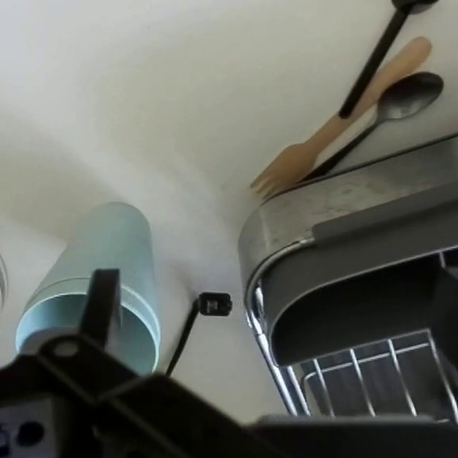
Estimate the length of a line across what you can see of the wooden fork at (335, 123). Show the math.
Physical size: about 15.5 cm
Edges: (261, 194), (424, 38)
Size in the image = sqrt((424 - 261)^2 + (194 - 38)^2) = 226 px
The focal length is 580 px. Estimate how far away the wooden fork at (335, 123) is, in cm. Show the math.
Distance = focal length * physical size / size in the image = 580 * 15.5 / 226 = 39.8 cm
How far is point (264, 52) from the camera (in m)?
0.40
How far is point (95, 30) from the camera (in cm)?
39.9
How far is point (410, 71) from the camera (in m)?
0.40
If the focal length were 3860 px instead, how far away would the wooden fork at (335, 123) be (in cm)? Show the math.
Distance = focal length * physical size / size in the image = 3860 * 15.5 / 226 = 264.7 cm
